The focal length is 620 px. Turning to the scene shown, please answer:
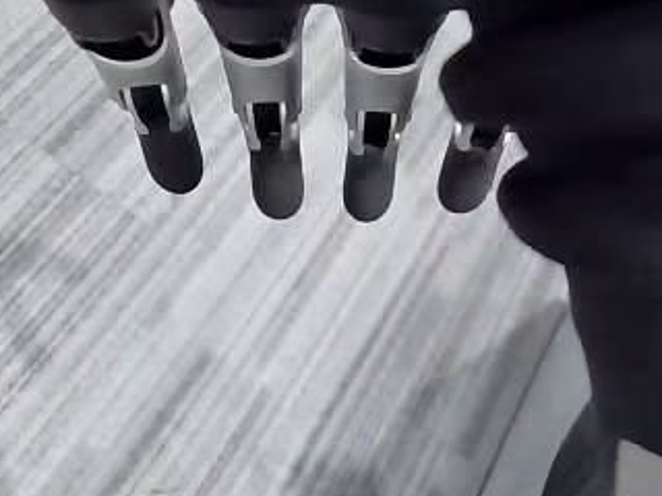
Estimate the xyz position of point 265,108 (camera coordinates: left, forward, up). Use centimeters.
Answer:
(1.5, 15.9, 3.4)

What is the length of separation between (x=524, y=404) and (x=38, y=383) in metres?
0.509

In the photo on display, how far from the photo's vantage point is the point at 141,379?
594 mm

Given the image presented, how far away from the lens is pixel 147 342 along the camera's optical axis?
0.609 metres

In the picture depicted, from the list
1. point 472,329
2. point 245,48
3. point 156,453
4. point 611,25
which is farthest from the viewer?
point 472,329

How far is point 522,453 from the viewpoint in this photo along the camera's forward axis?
2.169 feet

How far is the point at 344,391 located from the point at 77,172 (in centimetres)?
34.0

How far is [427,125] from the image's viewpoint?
818mm

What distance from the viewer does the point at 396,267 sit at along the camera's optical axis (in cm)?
72.6

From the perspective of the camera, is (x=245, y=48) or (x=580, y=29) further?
(x=245, y=48)

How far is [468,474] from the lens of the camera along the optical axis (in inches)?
26.07

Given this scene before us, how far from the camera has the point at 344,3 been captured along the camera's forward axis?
0.279 feet

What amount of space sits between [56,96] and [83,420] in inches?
12.62

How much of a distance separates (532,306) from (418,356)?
181 millimetres

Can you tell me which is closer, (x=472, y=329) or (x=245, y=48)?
(x=245, y=48)

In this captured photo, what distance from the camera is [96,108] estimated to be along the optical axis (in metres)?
0.676

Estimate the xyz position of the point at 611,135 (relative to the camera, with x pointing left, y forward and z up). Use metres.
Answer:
(-0.024, 0.052, 0.010)

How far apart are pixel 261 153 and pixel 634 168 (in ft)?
0.428

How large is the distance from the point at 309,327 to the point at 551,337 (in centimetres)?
32.0

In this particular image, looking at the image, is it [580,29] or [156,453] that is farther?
[156,453]

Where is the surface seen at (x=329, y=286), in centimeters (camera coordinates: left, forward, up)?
(0.0, 69.1, -4.3)

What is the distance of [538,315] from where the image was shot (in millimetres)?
770

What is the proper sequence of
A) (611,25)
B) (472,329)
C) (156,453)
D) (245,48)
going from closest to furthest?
(611,25), (245,48), (156,453), (472,329)
